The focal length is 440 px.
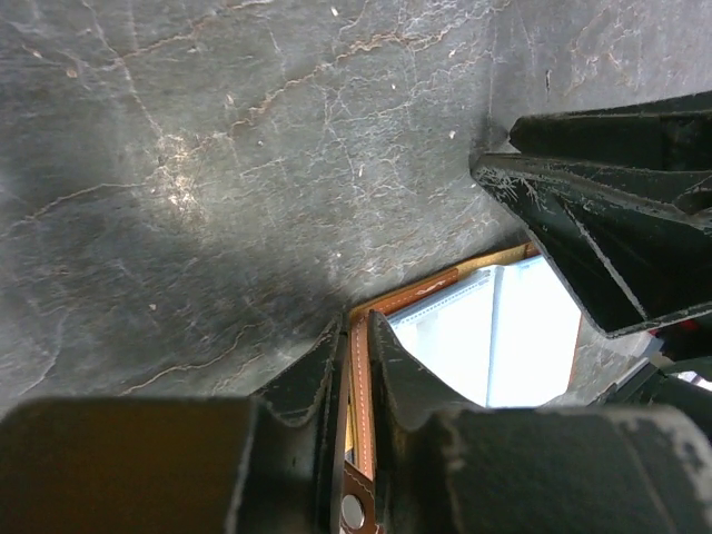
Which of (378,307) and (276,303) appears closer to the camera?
(276,303)

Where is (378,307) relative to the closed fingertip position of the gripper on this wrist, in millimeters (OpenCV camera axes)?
(8, -5, 10)

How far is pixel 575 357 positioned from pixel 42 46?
12.79 inches

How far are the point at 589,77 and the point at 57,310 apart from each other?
0.777ft

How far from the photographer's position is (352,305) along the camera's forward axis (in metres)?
0.15

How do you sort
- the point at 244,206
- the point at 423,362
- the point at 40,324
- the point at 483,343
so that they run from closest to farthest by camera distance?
the point at 40,324
the point at 244,206
the point at 423,362
the point at 483,343

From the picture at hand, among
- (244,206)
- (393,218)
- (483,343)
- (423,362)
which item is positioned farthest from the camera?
(483,343)

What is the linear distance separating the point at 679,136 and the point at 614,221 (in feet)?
0.11

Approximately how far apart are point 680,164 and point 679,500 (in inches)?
5.80

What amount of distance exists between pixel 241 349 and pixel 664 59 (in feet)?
0.97

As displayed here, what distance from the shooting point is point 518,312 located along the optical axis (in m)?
0.21

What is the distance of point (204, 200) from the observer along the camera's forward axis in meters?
0.11

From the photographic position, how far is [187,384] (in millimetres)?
122

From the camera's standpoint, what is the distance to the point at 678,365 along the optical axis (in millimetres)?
145

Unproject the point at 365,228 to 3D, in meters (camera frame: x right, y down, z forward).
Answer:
(0.001, -0.013, 0.147)

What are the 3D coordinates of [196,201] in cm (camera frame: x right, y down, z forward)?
(-4.2, -1.7, 10.9)

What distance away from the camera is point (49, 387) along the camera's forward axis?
10.0cm

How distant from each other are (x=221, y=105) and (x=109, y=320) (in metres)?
0.06

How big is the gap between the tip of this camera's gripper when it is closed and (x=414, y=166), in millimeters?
59

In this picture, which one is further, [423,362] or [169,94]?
[423,362]

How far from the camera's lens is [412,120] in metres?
0.15

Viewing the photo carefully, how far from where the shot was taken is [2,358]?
9.2cm

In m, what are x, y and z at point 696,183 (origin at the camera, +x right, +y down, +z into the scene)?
(0.086, -0.022, 0.111)

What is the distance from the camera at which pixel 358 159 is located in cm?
13.8

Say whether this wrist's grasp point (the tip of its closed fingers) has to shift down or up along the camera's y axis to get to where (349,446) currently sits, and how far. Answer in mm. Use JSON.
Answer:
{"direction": "down", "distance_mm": 51}

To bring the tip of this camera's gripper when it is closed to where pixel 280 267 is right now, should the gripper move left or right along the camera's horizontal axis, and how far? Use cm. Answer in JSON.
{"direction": "left", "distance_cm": 2.2}

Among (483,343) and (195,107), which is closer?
(195,107)
